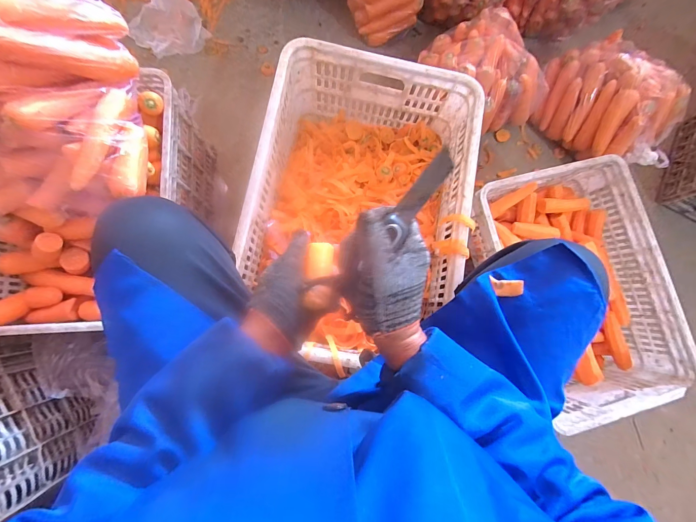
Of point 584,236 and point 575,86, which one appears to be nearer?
point 584,236

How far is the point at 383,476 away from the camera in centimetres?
18.3

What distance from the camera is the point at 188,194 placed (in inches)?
27.24

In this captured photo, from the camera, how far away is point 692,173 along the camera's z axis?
3.092 feet

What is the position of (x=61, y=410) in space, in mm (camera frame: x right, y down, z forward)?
(-591, 309, 621)

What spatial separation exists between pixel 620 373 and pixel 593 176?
0.487 m

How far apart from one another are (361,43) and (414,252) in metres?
1.018

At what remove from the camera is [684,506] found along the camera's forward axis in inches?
33.38

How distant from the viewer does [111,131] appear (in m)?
0.505

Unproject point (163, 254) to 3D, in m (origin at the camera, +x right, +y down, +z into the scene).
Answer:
(-0.208, -0.007, 0.339)

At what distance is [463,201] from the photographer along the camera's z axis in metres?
0.588

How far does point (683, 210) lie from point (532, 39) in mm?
768

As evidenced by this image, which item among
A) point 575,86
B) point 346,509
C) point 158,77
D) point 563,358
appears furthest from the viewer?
point 575,86

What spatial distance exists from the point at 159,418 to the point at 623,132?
3.903ft

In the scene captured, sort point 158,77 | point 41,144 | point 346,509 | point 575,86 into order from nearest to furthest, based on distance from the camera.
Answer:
point 346,509
point 41,144
point 158,77
point 575,86

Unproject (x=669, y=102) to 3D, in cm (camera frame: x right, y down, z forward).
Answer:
(84.0, -41.4, 79.0)

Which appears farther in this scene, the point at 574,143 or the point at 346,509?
the point at 574,143

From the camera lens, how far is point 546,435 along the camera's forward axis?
10.82 inches

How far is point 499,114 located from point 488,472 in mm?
926

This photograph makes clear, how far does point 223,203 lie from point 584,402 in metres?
0.984

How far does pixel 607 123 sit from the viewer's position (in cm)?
84.6

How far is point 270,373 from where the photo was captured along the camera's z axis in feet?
0.947

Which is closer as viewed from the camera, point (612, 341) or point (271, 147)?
point (271, 147)
